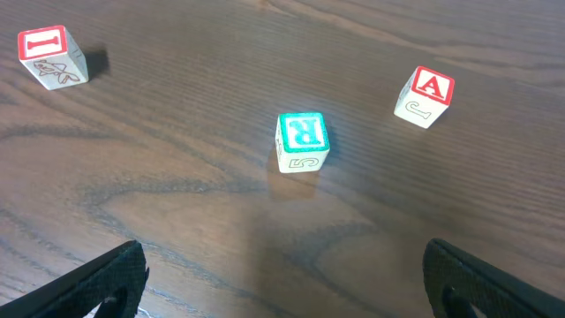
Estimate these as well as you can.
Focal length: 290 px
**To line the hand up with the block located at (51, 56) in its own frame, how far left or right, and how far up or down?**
15.8cm to the left, 5.3cm up

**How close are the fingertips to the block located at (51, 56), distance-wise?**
21.3cm

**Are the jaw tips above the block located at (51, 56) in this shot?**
no

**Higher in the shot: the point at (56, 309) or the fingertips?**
the fingertips

